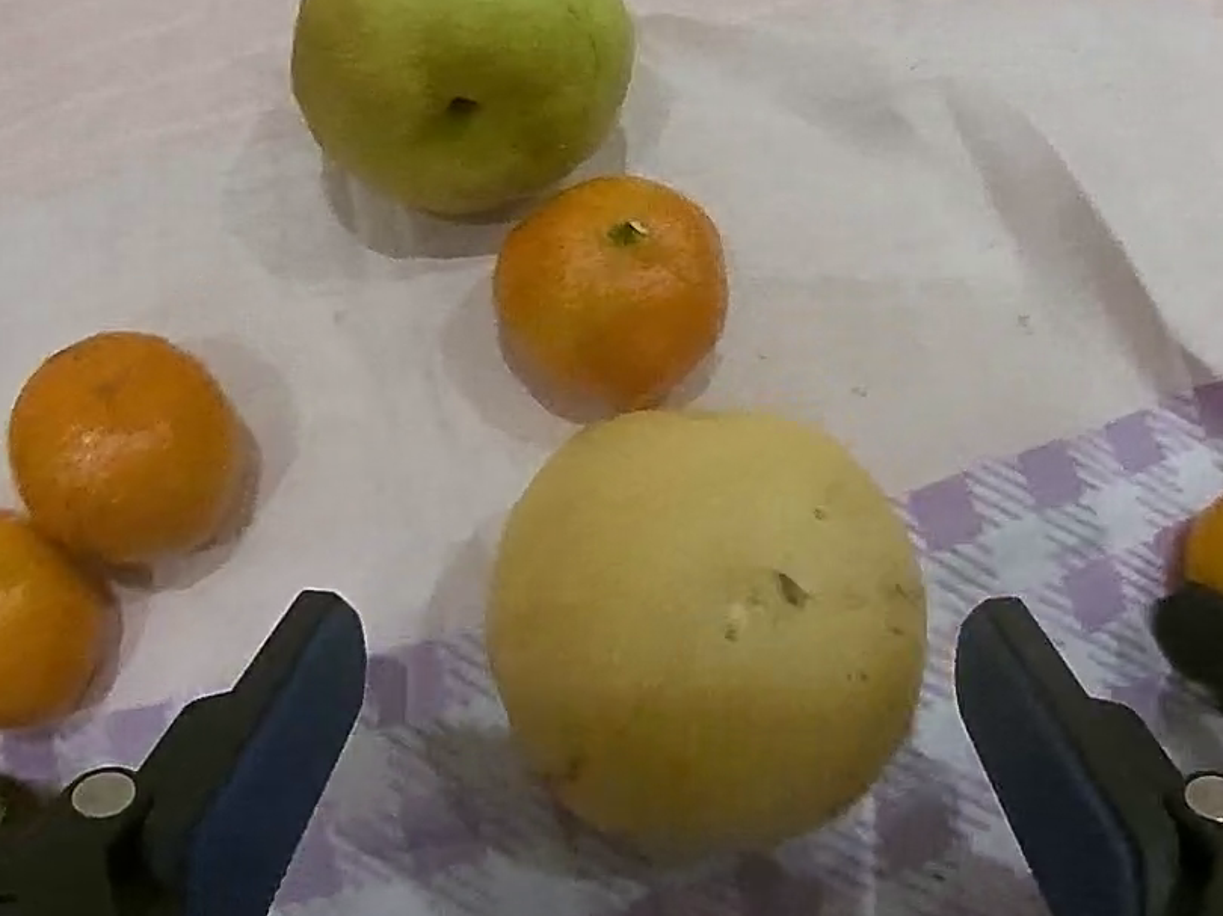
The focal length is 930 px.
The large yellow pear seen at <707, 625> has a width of 6cm.
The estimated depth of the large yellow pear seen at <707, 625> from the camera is 11cm.
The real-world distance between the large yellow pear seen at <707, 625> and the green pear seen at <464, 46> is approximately 10cm.
